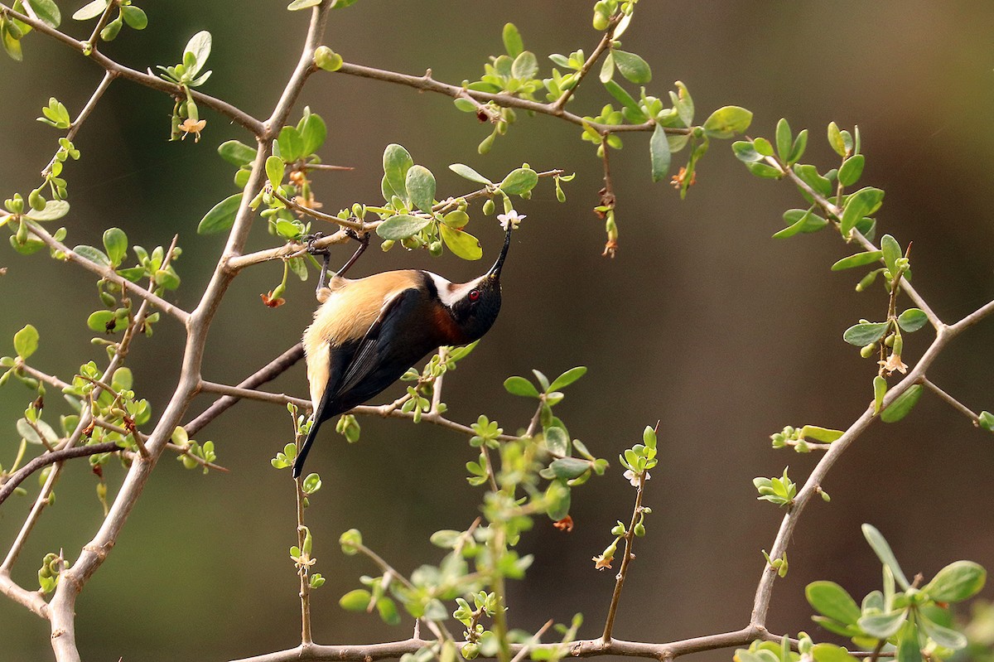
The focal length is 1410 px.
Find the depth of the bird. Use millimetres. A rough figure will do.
547 mm
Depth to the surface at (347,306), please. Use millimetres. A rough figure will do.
555 mm
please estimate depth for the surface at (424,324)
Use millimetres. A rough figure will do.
548 mm
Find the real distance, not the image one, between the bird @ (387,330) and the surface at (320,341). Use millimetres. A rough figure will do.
27 mm
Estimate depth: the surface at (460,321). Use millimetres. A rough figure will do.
549 mm
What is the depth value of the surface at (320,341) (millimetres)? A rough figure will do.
551 mm
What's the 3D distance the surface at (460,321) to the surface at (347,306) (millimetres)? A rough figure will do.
46 mm
